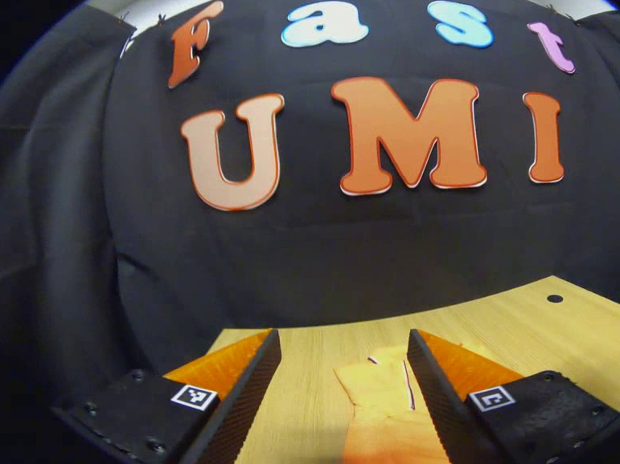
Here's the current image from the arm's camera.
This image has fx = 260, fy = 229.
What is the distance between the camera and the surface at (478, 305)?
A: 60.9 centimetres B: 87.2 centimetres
A
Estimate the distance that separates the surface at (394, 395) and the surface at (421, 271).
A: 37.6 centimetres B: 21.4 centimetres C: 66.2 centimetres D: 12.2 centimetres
A
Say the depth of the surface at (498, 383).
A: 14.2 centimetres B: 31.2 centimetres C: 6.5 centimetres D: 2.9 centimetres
C
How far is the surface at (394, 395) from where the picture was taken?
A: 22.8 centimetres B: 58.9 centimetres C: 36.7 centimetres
C
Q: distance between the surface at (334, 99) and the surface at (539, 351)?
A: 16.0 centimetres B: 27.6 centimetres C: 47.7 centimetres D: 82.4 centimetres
D
